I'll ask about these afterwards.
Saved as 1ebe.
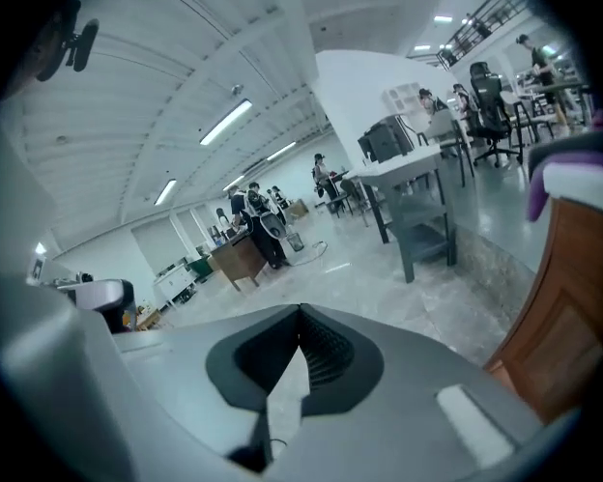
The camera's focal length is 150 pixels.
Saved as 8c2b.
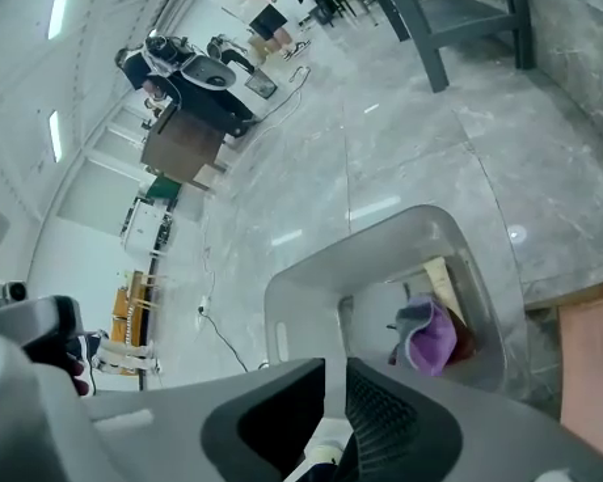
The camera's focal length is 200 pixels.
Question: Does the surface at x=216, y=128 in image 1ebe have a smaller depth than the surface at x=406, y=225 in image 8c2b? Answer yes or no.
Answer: No.

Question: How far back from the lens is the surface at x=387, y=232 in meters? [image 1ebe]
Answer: 1.59 metres.

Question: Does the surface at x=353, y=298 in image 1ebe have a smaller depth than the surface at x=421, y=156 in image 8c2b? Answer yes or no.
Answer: No.

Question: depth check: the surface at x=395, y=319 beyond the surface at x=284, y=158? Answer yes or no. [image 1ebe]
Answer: No.

